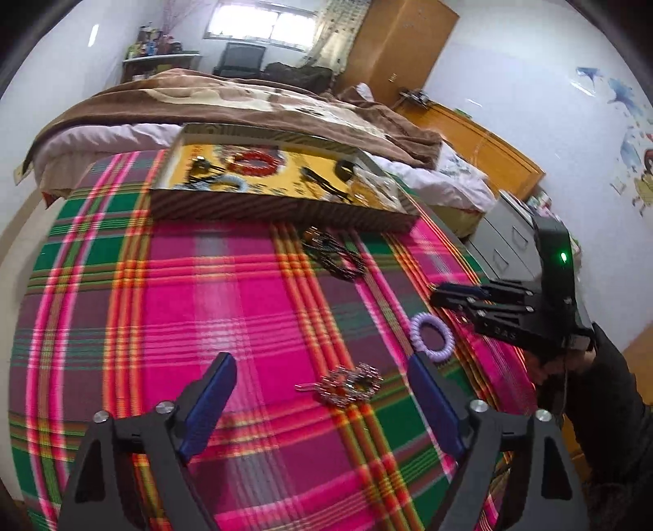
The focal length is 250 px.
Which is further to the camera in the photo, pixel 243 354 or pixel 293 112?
pixel 293 112

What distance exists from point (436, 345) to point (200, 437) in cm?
21.0

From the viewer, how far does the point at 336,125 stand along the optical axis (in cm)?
92.2

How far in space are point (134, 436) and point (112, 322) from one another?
0.114m

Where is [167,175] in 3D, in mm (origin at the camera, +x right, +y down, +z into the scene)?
(-190, -134, 241)

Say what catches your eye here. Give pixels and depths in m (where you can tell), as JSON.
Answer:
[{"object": "striped tray", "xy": [265, 206], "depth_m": 0.231}, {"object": "rhinestone hair clip", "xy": [342, 384], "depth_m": 0.154}, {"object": "purple coil hair tie", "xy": [414, 331]}, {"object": "dark bead bracelet", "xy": [338, 255]}]

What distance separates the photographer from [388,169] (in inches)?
29.67

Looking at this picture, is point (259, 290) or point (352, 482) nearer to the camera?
point (352, 482)

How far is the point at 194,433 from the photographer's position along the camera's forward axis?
6.6 centimetres

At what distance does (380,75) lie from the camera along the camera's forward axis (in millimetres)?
1565

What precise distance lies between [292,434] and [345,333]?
0.089 m

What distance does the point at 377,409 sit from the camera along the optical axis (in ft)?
0.519

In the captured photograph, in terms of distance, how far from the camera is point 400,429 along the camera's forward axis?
0.497 feet

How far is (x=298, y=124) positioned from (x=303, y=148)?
489mm

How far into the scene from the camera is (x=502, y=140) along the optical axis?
1092mm

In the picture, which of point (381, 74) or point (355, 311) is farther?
point (381, 74)

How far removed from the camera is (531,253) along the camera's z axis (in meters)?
0.781

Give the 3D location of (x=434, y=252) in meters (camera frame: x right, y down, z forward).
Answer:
(0.161, -0.049, 0.336)
